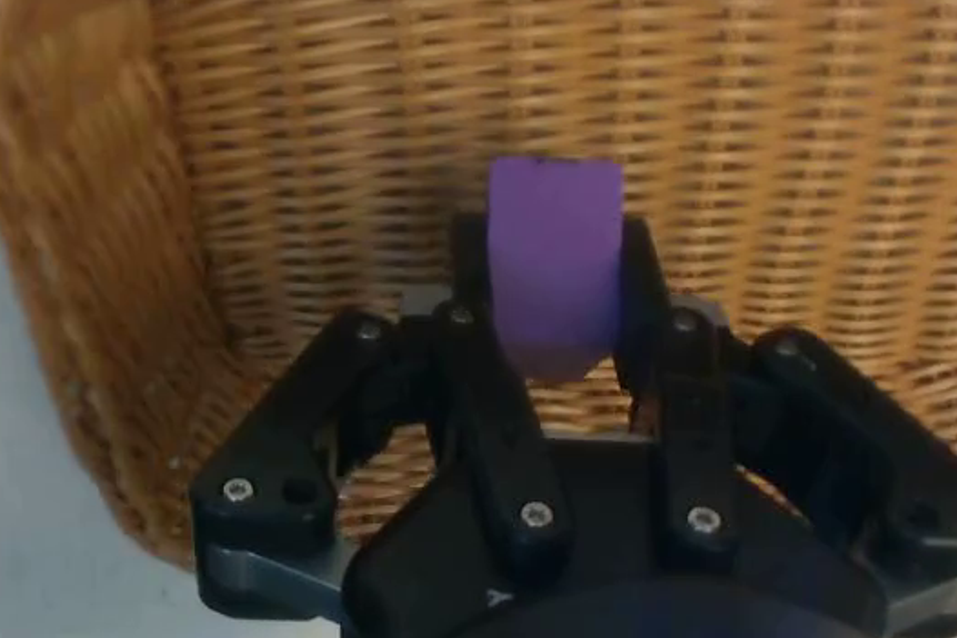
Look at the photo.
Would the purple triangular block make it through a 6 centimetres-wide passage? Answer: yes
